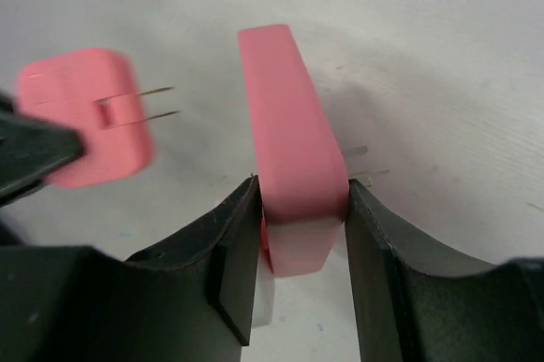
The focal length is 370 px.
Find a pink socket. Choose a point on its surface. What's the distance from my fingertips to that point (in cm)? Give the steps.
Where the fingertips would meet: pixel (303, 187), depth: about 14.9 cm
Pink socket: pixel (81, 90), depth: about 17.1 cm
Forward = object depth - fingertip depth = 17.1 - 14.9 = 2.2 cm
Right of the fingertips: about -10.4 cm
Down from the fingertips: about -4.3 cm
Straight-line distance = sqrt(forward^2 + right^2 + down^2) = sqrt(2.2^2 + (-10.4)^2 + (-4.3)^2) = 11.5 cm
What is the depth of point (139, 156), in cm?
17.6
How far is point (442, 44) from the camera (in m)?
0.249
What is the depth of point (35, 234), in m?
0.424
